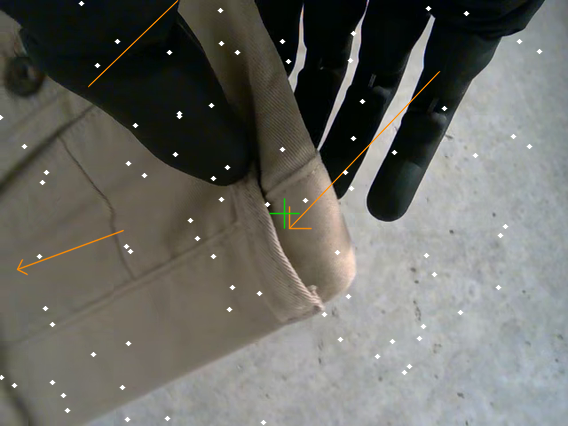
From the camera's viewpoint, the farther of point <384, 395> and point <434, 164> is point <434, 164>.
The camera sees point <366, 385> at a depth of 596 mm.
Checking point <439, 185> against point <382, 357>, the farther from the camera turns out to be point <439, 185>.
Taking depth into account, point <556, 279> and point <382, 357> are 490 mm apart.
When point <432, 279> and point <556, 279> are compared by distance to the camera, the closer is point <432, 279>.
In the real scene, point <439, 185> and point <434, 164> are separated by 47 mm, point to point.
